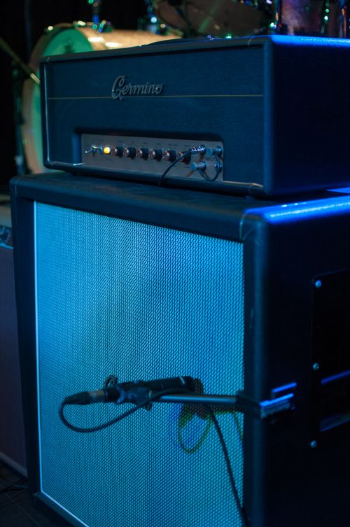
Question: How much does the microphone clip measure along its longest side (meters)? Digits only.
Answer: 0.10

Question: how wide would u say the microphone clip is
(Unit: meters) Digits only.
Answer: 0.04

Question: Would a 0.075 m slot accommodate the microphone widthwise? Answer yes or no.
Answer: Yes

